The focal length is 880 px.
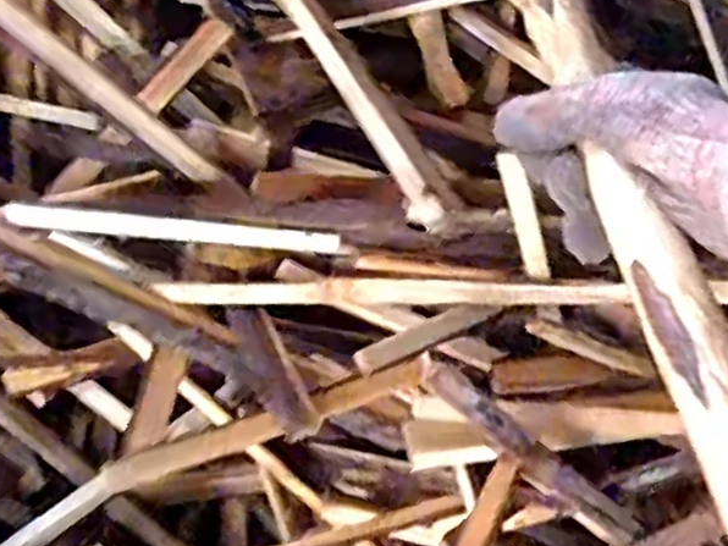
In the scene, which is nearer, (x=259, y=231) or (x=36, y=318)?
(x=259, y=231)

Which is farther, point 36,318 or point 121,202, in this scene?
point 36,318

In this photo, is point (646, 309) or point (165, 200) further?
point (165, 200)

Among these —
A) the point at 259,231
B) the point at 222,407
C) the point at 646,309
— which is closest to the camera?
the point at 646,309

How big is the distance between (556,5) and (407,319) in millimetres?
332

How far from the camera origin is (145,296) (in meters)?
0.726

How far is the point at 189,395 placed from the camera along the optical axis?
31.09 inches

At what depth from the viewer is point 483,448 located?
666 mm

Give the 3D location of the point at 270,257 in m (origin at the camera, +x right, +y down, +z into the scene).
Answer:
(-0.079, -0.013, 0.744)

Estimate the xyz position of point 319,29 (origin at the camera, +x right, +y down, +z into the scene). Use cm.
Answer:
(-4.0, -21.6, 78.0)

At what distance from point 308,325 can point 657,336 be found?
449 millimetres

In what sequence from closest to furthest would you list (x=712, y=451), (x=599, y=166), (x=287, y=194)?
(x=712, y=451) → (x=599, y=166) → (x=287, y=194)

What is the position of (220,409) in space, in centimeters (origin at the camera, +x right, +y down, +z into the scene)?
(-13.1, 12.5, 79.8)

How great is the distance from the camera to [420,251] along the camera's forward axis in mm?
659

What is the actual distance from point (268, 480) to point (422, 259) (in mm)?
291

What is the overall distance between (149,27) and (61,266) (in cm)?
46.1

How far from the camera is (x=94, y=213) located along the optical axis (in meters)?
0.719

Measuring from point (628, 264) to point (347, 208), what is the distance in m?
0.331

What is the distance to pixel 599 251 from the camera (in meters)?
0.383

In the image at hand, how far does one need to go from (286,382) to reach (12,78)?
57.2cm

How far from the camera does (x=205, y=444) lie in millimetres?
676

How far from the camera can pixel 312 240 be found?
717mm

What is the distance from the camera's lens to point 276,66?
35.53 inches
